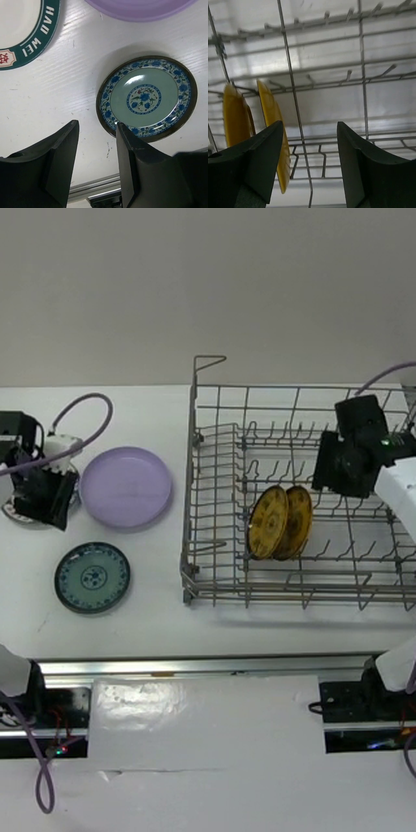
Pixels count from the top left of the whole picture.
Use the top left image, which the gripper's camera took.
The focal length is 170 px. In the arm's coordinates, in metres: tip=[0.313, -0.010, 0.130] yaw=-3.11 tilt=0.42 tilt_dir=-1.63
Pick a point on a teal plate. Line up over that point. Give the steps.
Teal plate: at (146, 97)
Going straight down, the gripper lands at: (96, 80)
Gap right in the image ≈ 0.077 m
Gap up in the image ≈ -0.025 m
Image right, in the arm's axes = (cos(yaw), sin(yaw)) = (cos(-3.11), sin(-3.11)) = (-1.000, -0.032)
Image up, in the arm's axes = (-sin(yaw), cos(yaw)) = (0.032, -1.000)
Move = gap right × image right + gap up × image up = 0.077 × (-1.000, -0.032) + (-0.025) × (0.032, -1.000) = (-0.078, 0.023) m
New position = tip + move = (0.313, -0.010) + (-0.078, 0.023) = (0.235, 0.013) m
Length of the move = √((-0.078)² + 0.023²) = 0.081 m
Lined up to begin with (within 0.02 m)? 0.081 ≥ 0.02, so no
